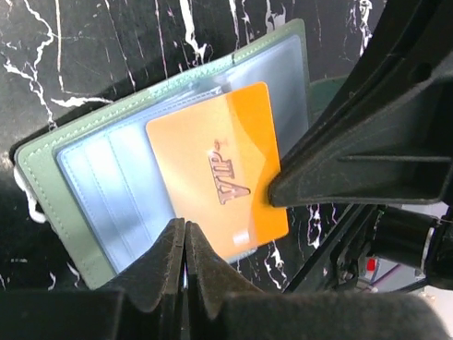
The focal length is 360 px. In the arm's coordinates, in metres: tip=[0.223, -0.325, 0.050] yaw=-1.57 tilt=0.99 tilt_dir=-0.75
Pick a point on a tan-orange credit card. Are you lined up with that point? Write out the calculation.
Tan-orange credit card: at (215, 147)
Going straight down, the gripper lands at: (155, 219)
Gap right in the picture ≈ 0.019 m
Gap up in the picture ≈ 0.032 m
Picture right, in the arm's axes = (cos(yaw), sin(yaw)) = (cos(-1.57), sin(-1.57)) = (0.001, -1.000)
Picture up, in the arm's axes = (-sin(yaw), cos(yaw)) = (1.000, 0.001)
Move = gap right · picture right + gap up · picture up = 0.019 · (0.001, -1.000) + 0.032 · (1.000, 0.001) = (0.032, -0.019) m
Goal = tip + move = (0.223, -0.325) + (0.032, -0.019) = (0.255, -0.344) m
Distance to move = √(0.032² + (-0.019)²) = 0.037 m
Lined up (within 0.02 m)? 0.037 ≥ 0.02, so no
